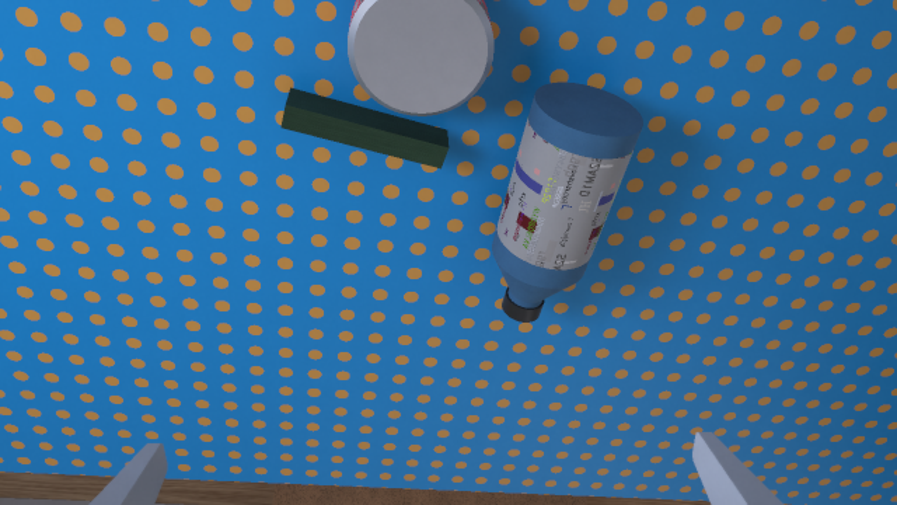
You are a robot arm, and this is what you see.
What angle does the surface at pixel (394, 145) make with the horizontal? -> About 0°
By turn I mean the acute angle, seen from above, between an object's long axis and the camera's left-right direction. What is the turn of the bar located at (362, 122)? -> About 18°
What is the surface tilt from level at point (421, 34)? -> About 0°
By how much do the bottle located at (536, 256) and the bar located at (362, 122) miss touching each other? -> About 4.5 cm
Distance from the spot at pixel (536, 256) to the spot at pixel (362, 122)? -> About 14.1 cm
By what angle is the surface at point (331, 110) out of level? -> About 89°
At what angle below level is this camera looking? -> About 51°
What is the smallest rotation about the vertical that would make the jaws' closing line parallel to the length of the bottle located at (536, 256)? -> About 80°
